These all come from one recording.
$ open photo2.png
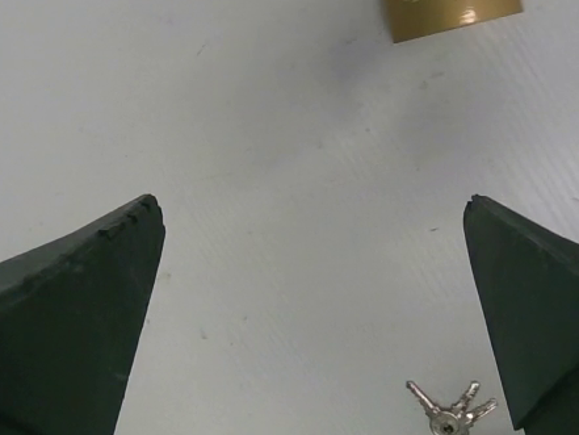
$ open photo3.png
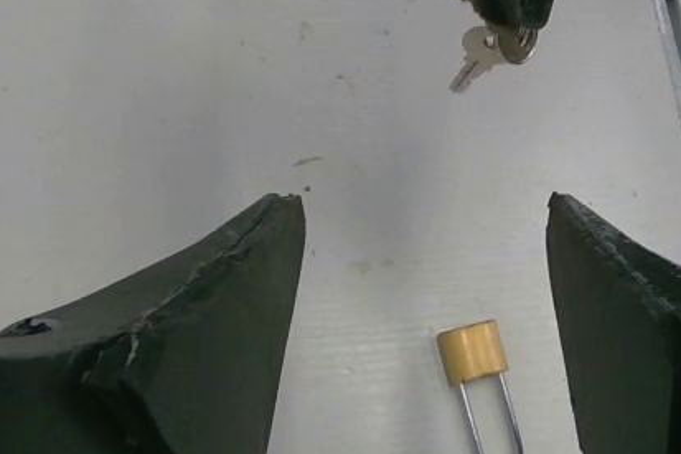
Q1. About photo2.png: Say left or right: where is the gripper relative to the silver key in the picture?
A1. left

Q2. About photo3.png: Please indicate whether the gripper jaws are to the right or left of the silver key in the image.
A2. left

